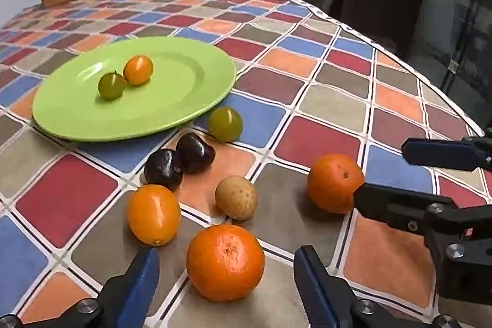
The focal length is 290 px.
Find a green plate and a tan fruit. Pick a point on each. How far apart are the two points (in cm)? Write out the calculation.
Green plate: at (182, 64), depth ≈ 32.2 cm
Tan fruit: at (236, 197), depth ≈ 17.3 cm
Gap in the image plane ≈ 15.6 cm
Depth gap = 32.2 - 17.3 = 14.9 cm
Distance = √(gap in the image plane² + depth gap²) = √(15.6² + 14.9²) = 21.6 cm
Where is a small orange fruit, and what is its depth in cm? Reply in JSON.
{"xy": [138, 69], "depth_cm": 27.6}
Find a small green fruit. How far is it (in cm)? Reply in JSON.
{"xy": [111, 85], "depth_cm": 26.0}
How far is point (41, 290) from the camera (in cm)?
14.2
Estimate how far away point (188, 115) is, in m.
0.23
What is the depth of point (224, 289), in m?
0.13
